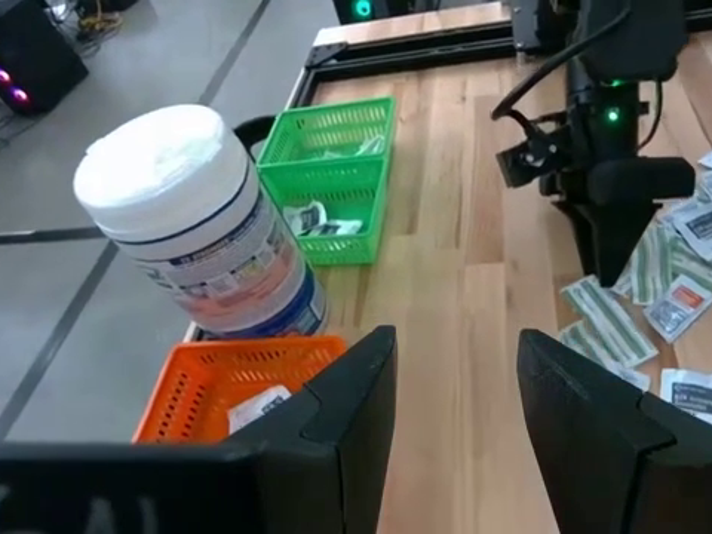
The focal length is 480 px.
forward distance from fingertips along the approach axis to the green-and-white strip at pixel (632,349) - 10.0 inches
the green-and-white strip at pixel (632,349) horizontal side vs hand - right
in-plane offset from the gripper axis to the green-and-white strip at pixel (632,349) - right by 6.4 inches; down by 5.5 inches
